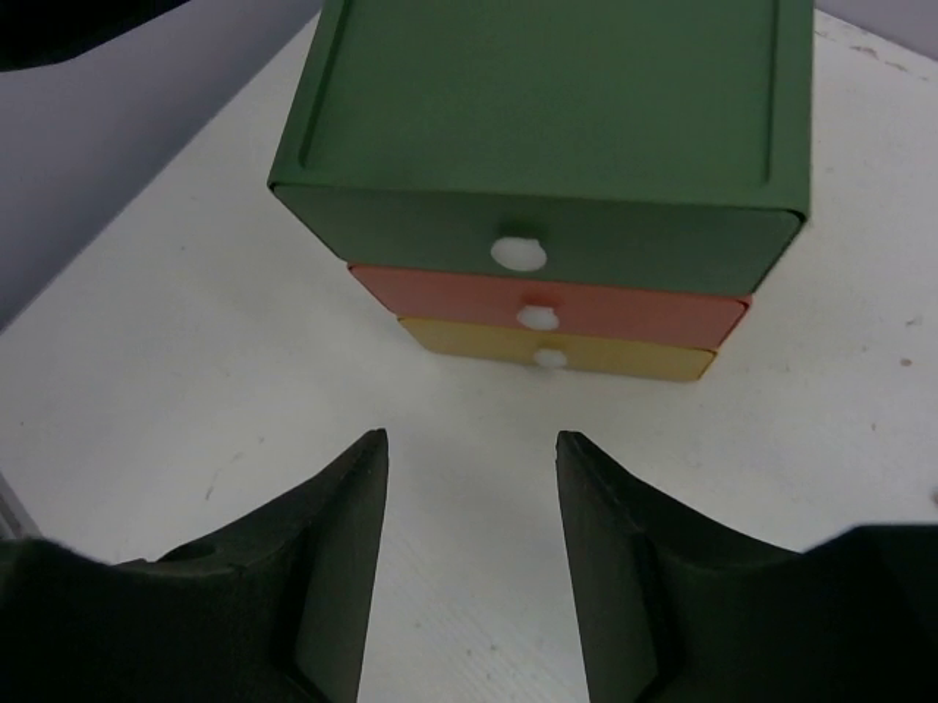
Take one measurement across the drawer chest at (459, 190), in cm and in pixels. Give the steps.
Real size ≈ 18.1 cm
Opposite edges: (271, 190), (809, 190)
Size in the image = 809 − 271 = 538 px
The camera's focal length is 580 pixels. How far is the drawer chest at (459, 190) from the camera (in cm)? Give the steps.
Distance from the camera = focal length × real size / size in the image = 580 × 18.1 / 538 = 19.5 cm
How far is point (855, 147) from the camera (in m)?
0.398
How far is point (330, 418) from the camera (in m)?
0.415
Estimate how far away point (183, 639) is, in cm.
5.1
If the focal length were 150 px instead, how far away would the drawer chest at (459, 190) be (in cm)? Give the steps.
Distance from the camera = focal length × real size / size in the image = 150 × 18.1 / 538 = 5.0 cm
